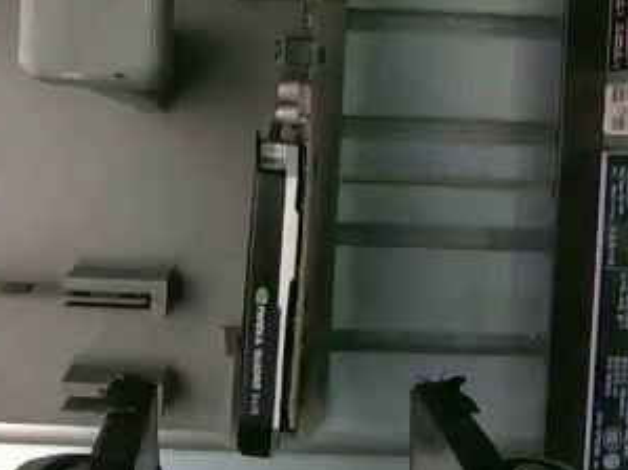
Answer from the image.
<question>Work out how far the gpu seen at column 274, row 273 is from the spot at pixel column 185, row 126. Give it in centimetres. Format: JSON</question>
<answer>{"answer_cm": 9.0}</answer>
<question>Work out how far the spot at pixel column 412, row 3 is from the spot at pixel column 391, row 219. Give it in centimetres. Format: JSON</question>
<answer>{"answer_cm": 8.0}</answer>
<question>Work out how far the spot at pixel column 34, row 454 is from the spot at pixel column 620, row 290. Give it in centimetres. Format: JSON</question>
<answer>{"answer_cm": 22.1}</answer>
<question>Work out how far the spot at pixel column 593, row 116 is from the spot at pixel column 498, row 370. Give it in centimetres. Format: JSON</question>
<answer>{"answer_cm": 9.9}</answer>
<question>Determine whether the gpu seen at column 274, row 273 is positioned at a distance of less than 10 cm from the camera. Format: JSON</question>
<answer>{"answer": false}</answer>
